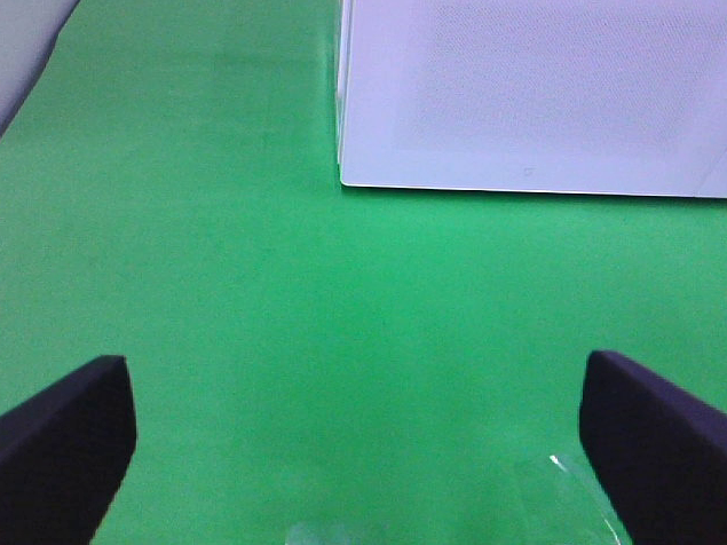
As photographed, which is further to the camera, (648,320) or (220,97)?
(220,97)

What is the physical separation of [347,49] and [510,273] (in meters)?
0.211

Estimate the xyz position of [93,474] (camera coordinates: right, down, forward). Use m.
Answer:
(-0.049, 0.037, 0.105)

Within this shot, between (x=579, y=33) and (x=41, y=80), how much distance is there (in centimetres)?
53.2

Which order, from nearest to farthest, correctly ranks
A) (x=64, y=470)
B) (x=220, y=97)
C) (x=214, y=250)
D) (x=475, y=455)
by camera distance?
(x=64, y=470), (x=475, y=455), (x=214, y=250), (x=220, y=97)

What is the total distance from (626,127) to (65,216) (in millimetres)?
456

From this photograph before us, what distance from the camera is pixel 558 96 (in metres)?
0.421

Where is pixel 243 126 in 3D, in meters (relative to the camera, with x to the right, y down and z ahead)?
(-0.120, -0.146, 0.558)

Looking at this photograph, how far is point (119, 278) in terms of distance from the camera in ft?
1.393

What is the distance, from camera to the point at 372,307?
0.421 meters

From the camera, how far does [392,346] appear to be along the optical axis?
0.400 m

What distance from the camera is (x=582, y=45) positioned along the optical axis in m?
0.389

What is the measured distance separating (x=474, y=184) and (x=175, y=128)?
0.294m

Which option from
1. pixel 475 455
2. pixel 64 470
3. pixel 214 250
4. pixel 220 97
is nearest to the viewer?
pixel 64 470

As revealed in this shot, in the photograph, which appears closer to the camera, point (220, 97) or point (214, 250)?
point (214, 250)

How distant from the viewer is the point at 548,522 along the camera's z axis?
1.089 ft

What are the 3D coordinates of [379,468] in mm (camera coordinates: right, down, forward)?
(10, 117, 344)

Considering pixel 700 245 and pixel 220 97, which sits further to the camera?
pixel 220 97

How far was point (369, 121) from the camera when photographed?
1.403 ft

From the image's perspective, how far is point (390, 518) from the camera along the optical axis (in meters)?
0.327

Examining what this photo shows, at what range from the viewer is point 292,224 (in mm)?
472

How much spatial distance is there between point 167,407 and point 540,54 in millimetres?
345

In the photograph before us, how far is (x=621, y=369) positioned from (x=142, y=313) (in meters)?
0.361
